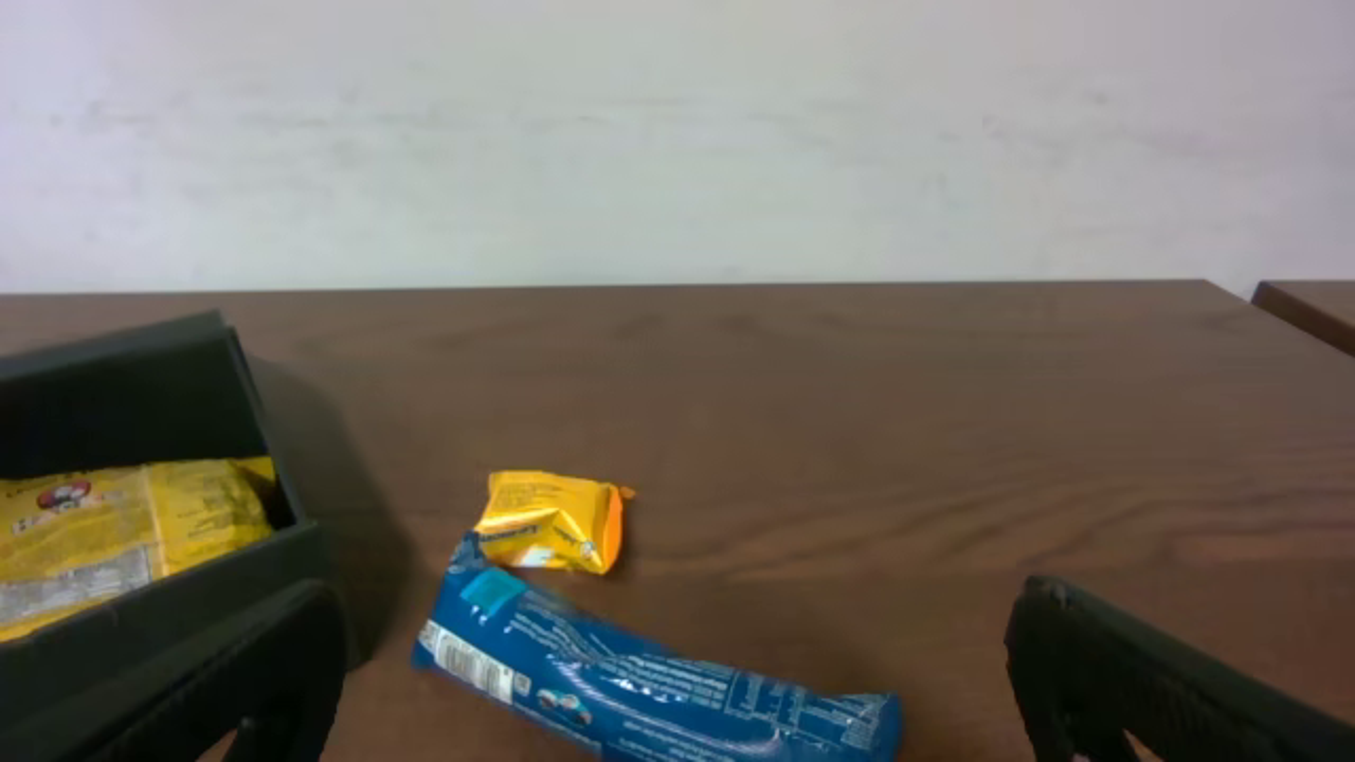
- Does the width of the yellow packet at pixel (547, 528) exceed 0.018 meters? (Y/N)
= Y
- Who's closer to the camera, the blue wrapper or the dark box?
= blue wrapper
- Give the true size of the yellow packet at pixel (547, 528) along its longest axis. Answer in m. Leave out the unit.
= 0.062
